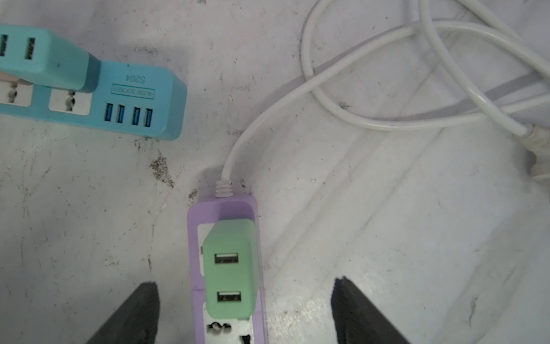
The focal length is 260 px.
Find the distance between pixel [415, 164] and the camera. (Unit: cm)
Looks like 21.5 centimeters.
Would you say pixel [355, 311] sits under 5.7 centimeters away from the camera? Yes or no?
no
How far is pixel [395, 178] from me, looking through this camera (cm)?
Depth: 21.4 centimeters.
Depth of pixel [214, 244] from the viewer (cm)?
Looks like 13.4 centimeters.
Checking: how far is pixel [395, 178] from pixel [415, 164] (cm)?
Estimated: 1.8 centimeters.
